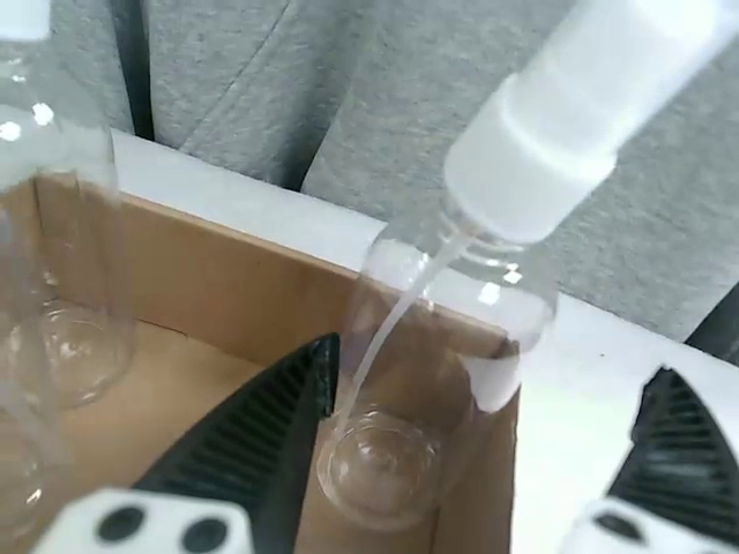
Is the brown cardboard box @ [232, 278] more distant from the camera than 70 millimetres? Yes
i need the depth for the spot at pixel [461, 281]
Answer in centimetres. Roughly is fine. Approx. 10 centimetres
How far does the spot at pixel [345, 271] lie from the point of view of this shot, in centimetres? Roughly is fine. Approx. 16 centimetres
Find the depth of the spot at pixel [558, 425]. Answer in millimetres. Approx. 205 millimetres
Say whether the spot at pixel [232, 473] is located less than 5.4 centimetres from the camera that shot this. No
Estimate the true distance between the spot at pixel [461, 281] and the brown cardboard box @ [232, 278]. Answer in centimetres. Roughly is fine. Approx. 9 centimetres
